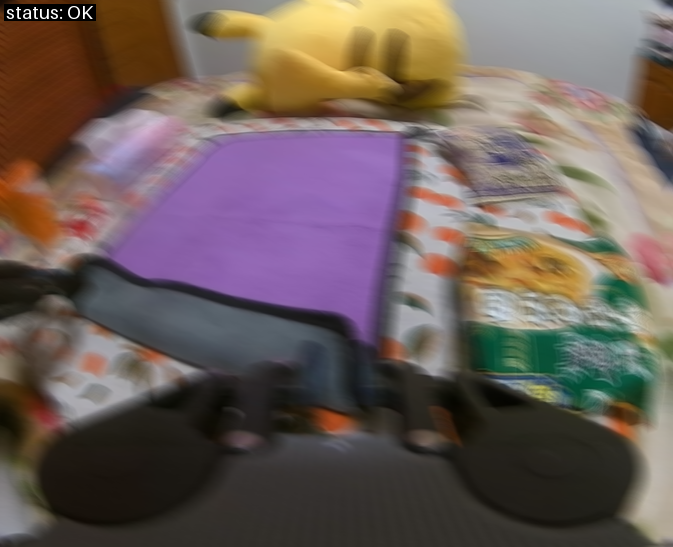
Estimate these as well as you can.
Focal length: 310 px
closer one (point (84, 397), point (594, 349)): Point (594, 349).
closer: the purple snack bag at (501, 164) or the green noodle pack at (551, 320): The green noodle pack.
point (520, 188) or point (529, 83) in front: Point (520, 188).
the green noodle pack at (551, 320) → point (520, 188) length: 18.0cm.
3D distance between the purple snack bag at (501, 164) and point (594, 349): 20.5cm.
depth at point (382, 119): 47.0cm.
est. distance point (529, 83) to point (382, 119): 45.6cm.
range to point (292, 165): 33.2cm.
